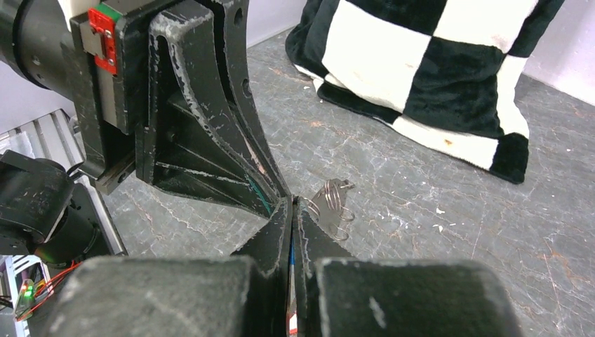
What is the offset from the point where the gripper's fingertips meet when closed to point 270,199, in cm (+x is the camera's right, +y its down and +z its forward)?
(-1.2, 0.0, 1.5)

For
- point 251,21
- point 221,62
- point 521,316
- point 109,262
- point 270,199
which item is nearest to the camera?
point 109,262

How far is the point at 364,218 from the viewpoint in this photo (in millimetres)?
399

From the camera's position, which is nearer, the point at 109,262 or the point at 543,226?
the point at 109,262

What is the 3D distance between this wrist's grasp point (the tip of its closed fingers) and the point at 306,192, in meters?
0.280

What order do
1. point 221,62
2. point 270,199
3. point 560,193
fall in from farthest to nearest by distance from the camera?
point 560,193
point 270,199
point 221,62

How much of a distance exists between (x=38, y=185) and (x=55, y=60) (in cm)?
24.9

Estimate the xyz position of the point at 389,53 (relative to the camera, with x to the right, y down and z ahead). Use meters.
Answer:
(0.132, -0.165, 0.430)

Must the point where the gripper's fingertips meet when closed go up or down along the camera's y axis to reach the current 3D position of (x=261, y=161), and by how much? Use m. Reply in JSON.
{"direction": "up", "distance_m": 0.021}

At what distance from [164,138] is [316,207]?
28.8 cm

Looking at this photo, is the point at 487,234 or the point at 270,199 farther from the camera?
the point at 487,234

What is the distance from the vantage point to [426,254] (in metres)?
0.365

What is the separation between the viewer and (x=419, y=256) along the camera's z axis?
364 mm

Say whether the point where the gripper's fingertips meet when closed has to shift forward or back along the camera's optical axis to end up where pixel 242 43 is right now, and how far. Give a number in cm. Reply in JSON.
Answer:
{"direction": "back", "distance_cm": 1.8}

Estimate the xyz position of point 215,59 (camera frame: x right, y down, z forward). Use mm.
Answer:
(-31, -42, 116)

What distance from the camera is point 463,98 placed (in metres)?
0.424

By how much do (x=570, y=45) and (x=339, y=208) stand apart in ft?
1.596

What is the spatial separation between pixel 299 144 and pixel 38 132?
0.467m

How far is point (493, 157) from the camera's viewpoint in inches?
16.74

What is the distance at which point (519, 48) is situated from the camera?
0.435 m

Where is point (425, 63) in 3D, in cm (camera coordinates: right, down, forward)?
(17.7, -14.5, 41.2)

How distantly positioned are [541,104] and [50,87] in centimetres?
64.1

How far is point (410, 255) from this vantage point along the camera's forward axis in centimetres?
36.5

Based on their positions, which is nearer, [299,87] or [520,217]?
[520,217]

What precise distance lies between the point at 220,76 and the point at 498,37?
0.426 metres

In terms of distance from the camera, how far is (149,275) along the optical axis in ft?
0.104

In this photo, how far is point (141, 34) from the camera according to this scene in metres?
0.093
